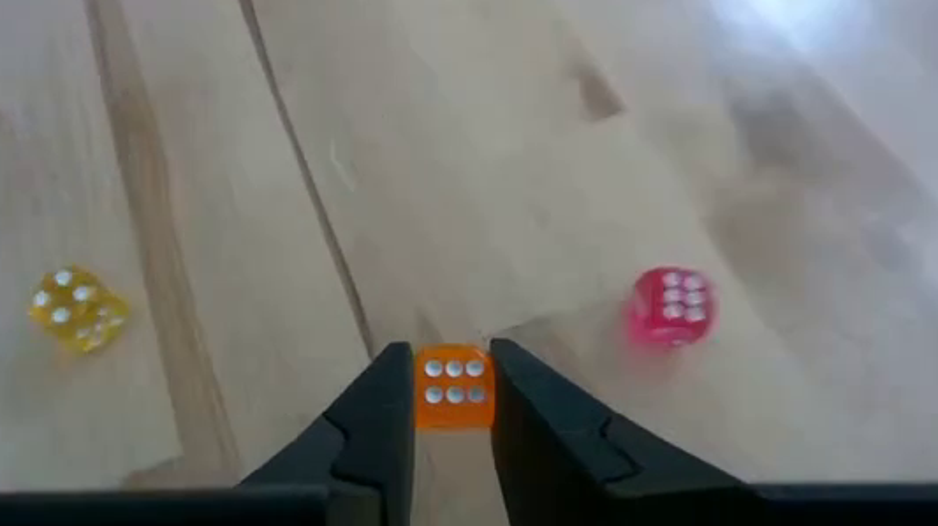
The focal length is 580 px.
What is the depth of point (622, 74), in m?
0.160
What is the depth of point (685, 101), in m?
0.156
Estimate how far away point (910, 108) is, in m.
0.155
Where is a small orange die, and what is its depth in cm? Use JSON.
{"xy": [453, 386], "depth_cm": 10.0}
